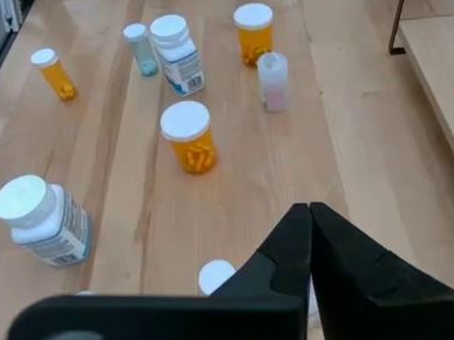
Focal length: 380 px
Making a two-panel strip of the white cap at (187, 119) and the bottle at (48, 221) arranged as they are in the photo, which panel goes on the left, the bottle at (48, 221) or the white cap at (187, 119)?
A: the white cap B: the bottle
B
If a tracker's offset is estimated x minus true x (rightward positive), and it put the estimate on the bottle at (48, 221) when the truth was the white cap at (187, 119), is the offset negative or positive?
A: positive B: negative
B
